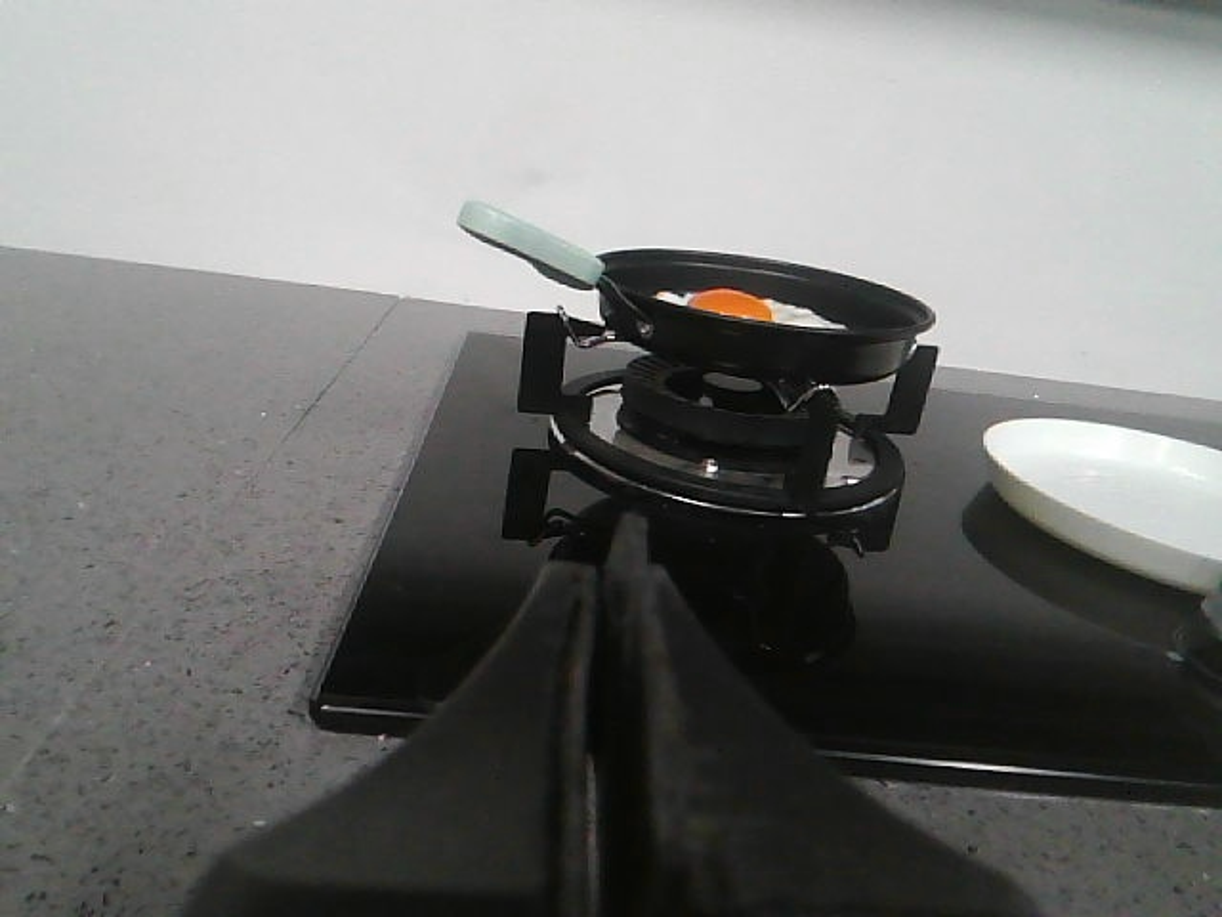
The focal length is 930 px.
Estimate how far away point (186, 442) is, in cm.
40.8
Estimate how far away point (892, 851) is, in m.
0.061
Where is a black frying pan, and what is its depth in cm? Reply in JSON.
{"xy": [646, 272], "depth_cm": 50.1}
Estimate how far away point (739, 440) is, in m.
0.421
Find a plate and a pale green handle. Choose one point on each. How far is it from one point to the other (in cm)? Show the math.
Plate: at (1127, 495), depth ≈ 48.6 cm
Pale green handle: at (558, 258), depth ≈ 36.5 cm
Offset across the image ≈ 30.4 cm
Depth offset = 48.6 − 36.5 = 12.1 cm
Straight-line distance = √(offset across the image² + depth offset²) = √(30.4² + 12.1²) = 32.7 cm
